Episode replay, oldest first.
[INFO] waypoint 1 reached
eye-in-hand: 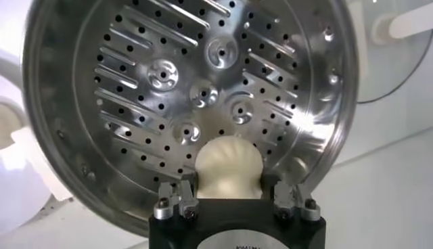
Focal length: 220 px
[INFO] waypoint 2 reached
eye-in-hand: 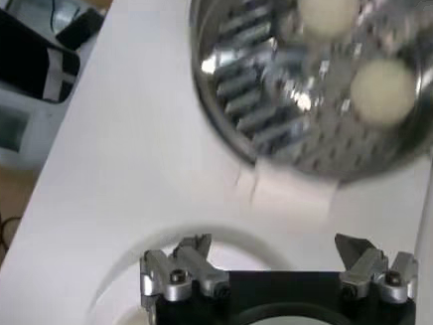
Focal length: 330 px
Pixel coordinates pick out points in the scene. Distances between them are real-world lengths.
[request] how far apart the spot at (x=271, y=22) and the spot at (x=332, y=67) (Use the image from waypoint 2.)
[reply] 91 mm
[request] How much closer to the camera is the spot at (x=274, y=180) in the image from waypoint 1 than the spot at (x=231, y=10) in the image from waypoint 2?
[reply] 174 mm
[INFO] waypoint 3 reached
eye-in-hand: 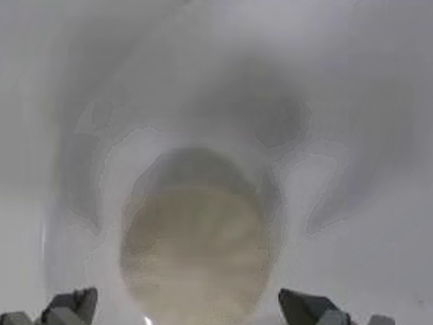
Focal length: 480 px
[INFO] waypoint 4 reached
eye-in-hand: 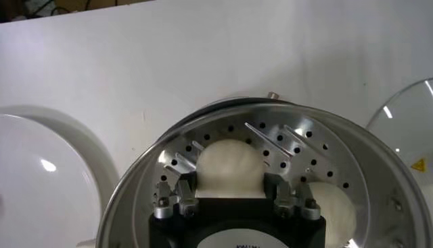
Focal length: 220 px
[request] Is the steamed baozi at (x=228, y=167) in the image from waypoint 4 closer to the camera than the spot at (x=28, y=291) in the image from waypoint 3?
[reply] Yes
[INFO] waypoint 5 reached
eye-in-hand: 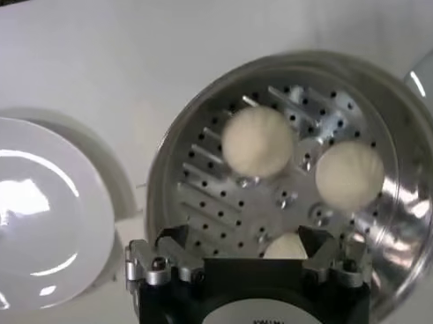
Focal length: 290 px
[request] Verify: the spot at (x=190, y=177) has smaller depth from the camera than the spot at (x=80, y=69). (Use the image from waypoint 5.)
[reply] Yes
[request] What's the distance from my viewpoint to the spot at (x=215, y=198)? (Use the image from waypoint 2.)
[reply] 508 mm
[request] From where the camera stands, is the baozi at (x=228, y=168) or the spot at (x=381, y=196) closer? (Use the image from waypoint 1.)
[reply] The baozi at (x=228, y=168)
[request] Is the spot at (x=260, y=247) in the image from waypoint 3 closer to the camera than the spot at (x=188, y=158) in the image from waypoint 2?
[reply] Yes
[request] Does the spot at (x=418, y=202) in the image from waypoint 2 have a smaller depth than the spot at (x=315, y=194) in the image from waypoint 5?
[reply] No
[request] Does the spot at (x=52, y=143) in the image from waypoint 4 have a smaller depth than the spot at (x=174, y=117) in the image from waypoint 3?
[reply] No
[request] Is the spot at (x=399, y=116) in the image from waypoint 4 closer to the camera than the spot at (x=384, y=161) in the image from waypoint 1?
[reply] Yes
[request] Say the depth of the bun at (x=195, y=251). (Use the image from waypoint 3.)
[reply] 239 mm
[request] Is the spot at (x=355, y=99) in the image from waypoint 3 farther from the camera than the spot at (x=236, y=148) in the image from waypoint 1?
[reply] Yes
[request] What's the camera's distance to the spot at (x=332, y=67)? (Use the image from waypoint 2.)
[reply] 389 mm
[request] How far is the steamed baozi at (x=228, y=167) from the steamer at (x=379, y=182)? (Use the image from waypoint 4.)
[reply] 160 mm
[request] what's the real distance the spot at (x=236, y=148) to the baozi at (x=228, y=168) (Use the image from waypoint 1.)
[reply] 22 mm
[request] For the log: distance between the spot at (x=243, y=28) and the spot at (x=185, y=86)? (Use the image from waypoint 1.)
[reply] 95 mm
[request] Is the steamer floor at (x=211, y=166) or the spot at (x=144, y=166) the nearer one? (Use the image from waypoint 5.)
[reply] The steamer floor at (x=211, y=166)
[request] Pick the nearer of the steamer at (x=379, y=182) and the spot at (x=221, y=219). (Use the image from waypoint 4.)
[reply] The spot at (x=221, y=219)
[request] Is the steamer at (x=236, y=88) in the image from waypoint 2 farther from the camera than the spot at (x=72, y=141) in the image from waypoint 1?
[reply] Yes
